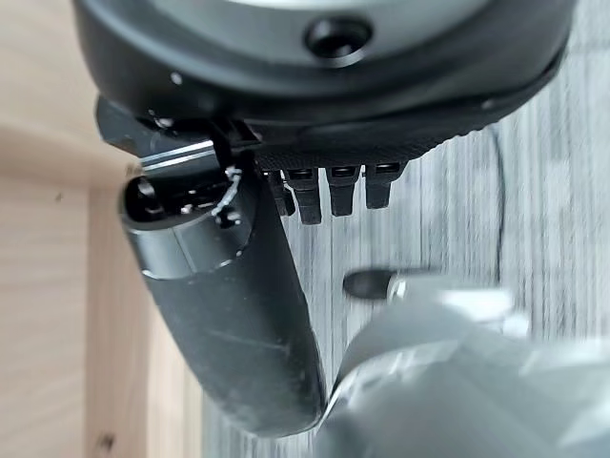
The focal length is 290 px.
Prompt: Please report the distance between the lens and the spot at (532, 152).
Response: About 51.1 cm.

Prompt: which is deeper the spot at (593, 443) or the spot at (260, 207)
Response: The spot at (593, 443).

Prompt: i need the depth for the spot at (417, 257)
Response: About 56.8 cm.

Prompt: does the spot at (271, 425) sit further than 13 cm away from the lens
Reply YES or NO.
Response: NO.

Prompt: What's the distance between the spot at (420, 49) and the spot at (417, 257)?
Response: About 56.8 cm.

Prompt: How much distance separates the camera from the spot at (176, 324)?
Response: About 7.2 cm.

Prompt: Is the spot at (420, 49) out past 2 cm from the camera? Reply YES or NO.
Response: YES.

